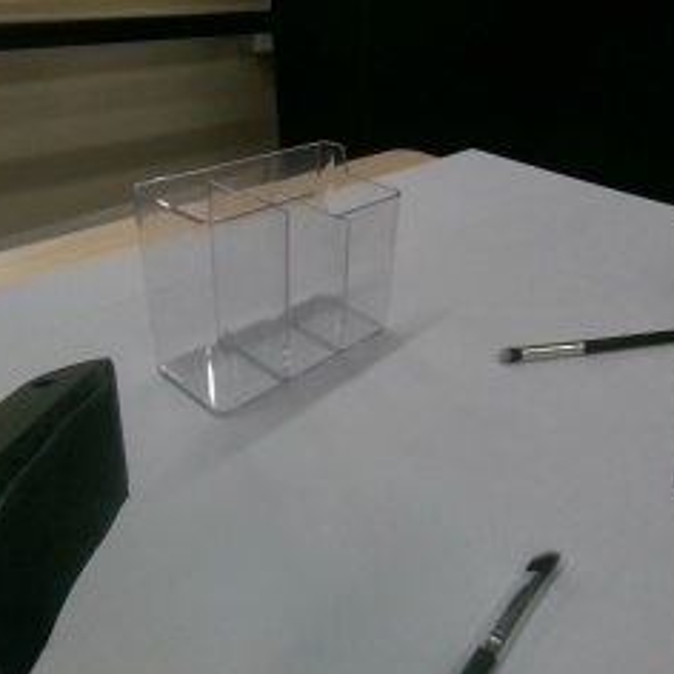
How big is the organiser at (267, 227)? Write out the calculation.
Real size ~ 13.1 cm
Edges: (150, 304), (392, 250)
Size in pixels = sqrt((392 - 150)**2 + (304 - 250)**2) = 248 px
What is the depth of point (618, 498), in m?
0.268
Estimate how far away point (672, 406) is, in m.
0.324
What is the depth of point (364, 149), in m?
1.595
